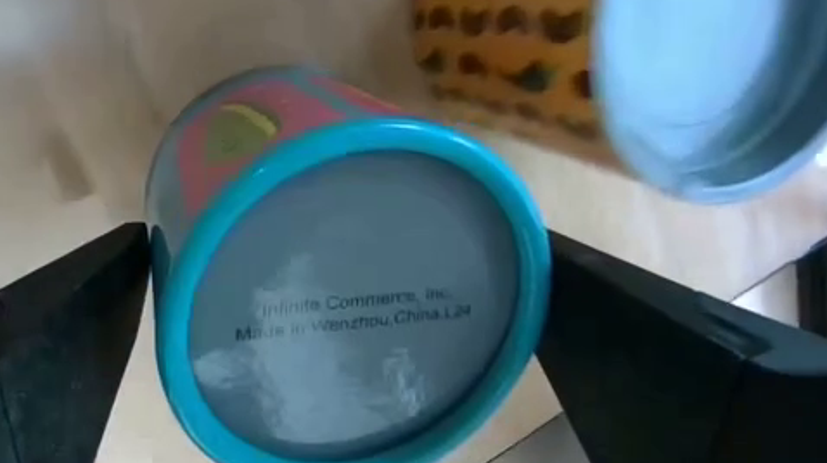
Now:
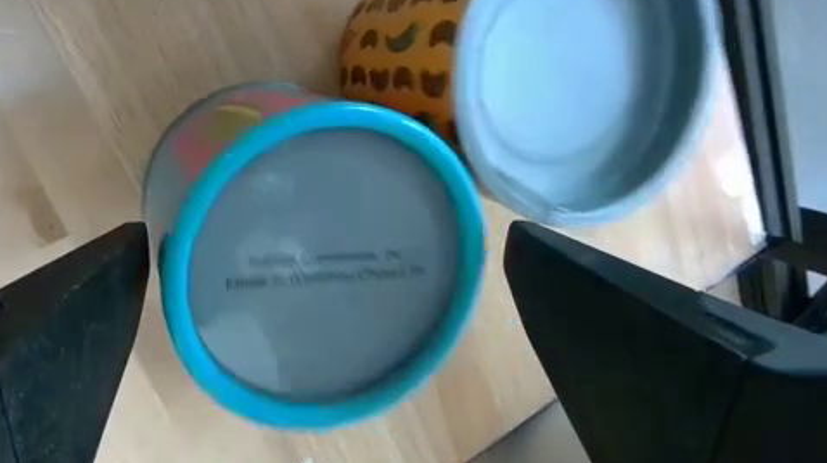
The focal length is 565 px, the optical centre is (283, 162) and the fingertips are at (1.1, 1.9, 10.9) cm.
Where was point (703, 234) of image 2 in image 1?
[788, 207]
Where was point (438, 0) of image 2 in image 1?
out of view
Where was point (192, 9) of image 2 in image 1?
out of view
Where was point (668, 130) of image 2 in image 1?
[823, 89]
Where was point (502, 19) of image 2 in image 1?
out of view
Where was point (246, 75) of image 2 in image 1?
[306, 18]
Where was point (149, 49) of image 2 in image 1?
out of view
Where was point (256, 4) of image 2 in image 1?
out of view
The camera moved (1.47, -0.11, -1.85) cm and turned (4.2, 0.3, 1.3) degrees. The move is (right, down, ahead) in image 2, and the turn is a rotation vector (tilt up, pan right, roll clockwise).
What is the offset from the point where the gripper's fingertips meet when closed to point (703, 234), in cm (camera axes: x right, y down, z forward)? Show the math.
In image 1: (788, 207)
Lens distortion: small
With the camera's turn undone = (788, 207) rotated by (-4.2, -0.3, -1.3) degrees = (788, 237)
Parallax in x = 788 - 703 = 85 px
Pixels from centre = 788 - 283 = 505 px
Depth = (focal length * move right - pixels from centre * move ahead) / parallax = (565 * 1.47 - 505 * (-1.85)) / 85 = (830.55 - (-934.25)) / 85 = 1764.8 / 85 = 20.8 cm
Right of the camera ~ 15.7 cm
Down from the camera ~ 2.7 cm
Offset = (right, down, depth) - fingertips = (15.7, 2.7, 20.8) - (1.1, 1.9, 10.9) = (14.6, 0.8, 9.9) cm
Between the fingers? no
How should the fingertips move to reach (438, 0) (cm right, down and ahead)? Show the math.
In image 1: out of view, so can't triangulate
Depth by eye ~ 11.6 cm
Right of the camera = (x - centre x) * depth / focal length = (438 - 283) * 11.6 / 565 = 3.2 cm
Down from the camera = (y - centre y) * depth / focal length = (0 - 162) * 11.6 / 565 = -3.3 cm
Offset = (right, down, depth) - fingertips = (3.2, -3.3, 11.6) - (1.1, 1.9, 10.9) = (2.1, -5.2, 0.7) cm
Between the fingers? no
